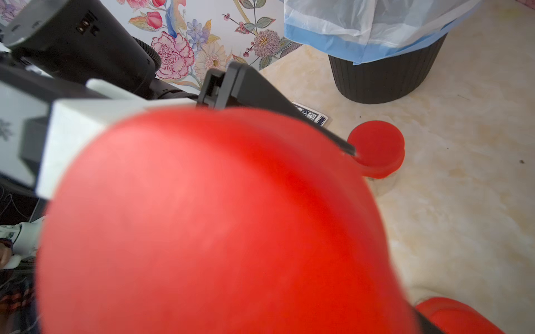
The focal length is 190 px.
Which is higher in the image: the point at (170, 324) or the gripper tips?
the gripper tips

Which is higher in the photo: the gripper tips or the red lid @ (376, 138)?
the red lid @ (376, 138)

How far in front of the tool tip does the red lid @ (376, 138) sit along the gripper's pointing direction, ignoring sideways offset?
~169 millimetres

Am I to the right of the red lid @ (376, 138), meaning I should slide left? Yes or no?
no

